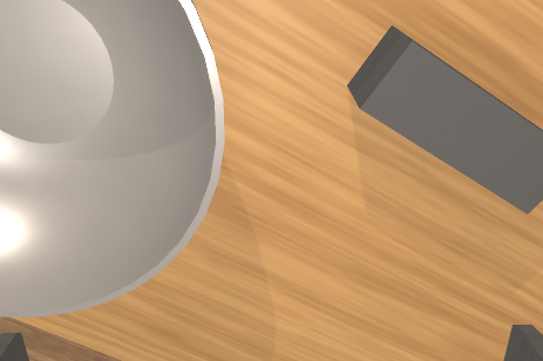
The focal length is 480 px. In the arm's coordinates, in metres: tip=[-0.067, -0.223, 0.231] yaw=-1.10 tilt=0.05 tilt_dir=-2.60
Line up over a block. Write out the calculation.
Block: at (460, 122)
Where the gripper would land: (258, 105)
Gap right in the image: about 0.084 m
Gap up in the image: about 0.002 m
Image right, in the arm's axes = (cos(yaw), sin(yaw)) = (cos(-1.10), sin(-1.10)) = (0.454, -0.891)
Image up, in the arm's axes = (-sin(yaw), cos(yaw)) = (0.891, 0.454)
Move = gap right * image right + gap up * image up = 0.084 * (0.454, -0.891) + 0.002 * (0.891, 0.454) = (0.040, -0.074) m
New position = tip + move = (-0.067, -0.223) + (0.040, -0.074) = (-0.027, -0.297) m
Length of the move = sqrt(0.040^2 + (-0.074)^2) = 0.084 m
Lined up before the move (within 0.02 m)? 0.084 >= 0.02, so no
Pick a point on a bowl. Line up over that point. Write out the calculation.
Bowl: at (33, 97)
Where the gripper would land: (258, 105)
Gap right in the image: about -0.105 m
Gap up in the image: about 0.008 m
Image right, in the arm's axes = (cos(yaw), sin(yaw)) = (cos(-1.10), sin(-1.10)) = (0.454, -0.891)
Image up, in the arm's axes = (-sin(yaw), cos(yaw)) = (0.891, 0.454)
Move = gap right * image right + gap up * image up = -0.105 * (0.454, -0.891) + 0.008 * (0.891, 0.454) = (-0.041, 0.097) m
New position = tip + move = (-0.067, -0.223) + (-0.041, 0.097) = (-0.108, -0.126) m
Length of the move = sqrt((-0.041)^2 + 0.097^2) = 0.105 m
Lined up before the move (within 0.02 m)? 0.105 >= 0.02, so no
